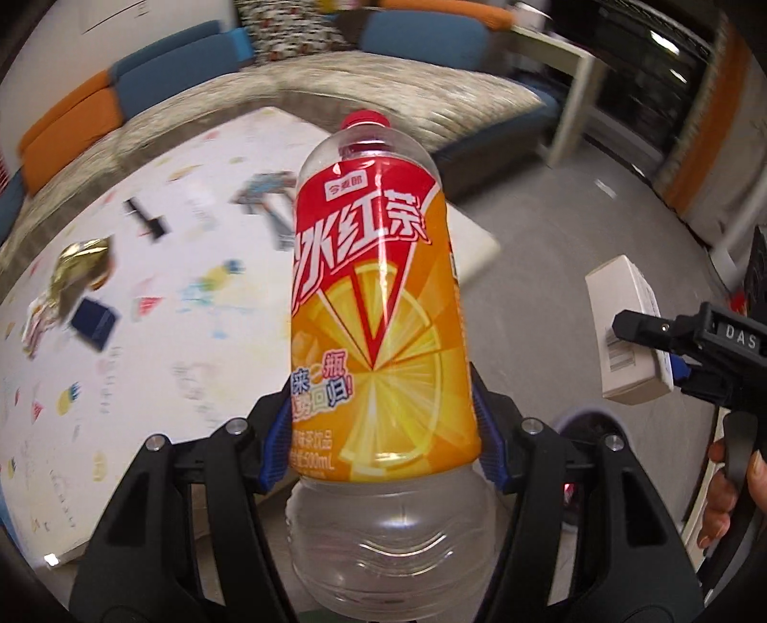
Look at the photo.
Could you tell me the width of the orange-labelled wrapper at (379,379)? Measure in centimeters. About 5.8 centimeters
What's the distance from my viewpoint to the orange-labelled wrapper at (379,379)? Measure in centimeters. About 8.2 centimeters
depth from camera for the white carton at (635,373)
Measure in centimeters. About 12.0 centimeters
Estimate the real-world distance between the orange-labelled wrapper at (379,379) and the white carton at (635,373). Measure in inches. About 5.9 inches
